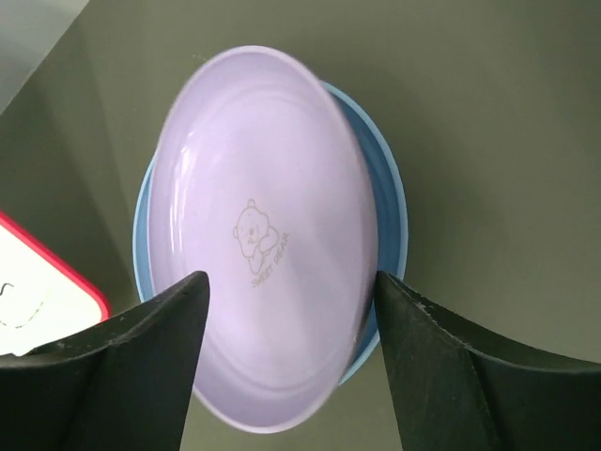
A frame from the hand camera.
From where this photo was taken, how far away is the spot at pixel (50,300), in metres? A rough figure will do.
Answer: 0.28
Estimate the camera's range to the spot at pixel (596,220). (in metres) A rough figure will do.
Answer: 0.16
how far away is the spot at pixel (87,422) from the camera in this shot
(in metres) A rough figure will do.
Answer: 0.06
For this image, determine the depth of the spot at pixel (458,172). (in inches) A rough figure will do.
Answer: 7
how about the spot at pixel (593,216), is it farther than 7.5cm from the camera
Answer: yes
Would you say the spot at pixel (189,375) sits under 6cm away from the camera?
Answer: no
